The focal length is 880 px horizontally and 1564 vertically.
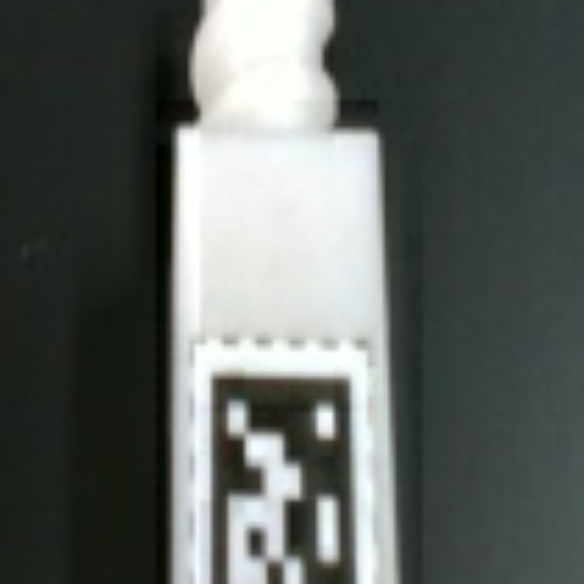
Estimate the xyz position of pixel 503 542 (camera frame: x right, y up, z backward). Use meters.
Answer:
(0.037, -0.025, -0.156)

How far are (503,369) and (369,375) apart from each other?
4.8 centimetres

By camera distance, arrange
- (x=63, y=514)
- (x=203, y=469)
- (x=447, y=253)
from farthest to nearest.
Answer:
1. (x=447, y=253)
2. (x=63, y=514)
3. (x=203, y=469)

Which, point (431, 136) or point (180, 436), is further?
point (431, 136)

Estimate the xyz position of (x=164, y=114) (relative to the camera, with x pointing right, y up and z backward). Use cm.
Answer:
(-2.4, 1.9, -16.4)

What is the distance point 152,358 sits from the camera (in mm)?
154

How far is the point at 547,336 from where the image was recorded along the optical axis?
0.166 metres

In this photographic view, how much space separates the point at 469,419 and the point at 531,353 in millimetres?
14

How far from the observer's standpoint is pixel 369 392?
124mm

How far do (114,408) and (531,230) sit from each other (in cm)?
8.0

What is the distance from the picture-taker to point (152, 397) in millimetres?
152

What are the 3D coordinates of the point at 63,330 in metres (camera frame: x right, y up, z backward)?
(-0.040, -0.004, -0.152)

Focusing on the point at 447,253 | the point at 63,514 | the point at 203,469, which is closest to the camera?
the point at 203,469

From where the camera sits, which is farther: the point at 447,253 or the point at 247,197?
the point at 447,253

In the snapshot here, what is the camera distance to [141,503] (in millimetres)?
148

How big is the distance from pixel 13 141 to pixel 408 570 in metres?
0.083

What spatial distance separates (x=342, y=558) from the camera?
0.118 meters

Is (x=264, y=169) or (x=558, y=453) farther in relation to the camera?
(x=558, y=453)

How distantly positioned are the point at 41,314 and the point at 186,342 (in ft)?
0.136

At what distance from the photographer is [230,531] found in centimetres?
11.7

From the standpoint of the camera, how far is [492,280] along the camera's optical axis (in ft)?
0.549

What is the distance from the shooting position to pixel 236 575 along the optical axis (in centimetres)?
11.6

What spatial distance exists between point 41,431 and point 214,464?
0.142 feet
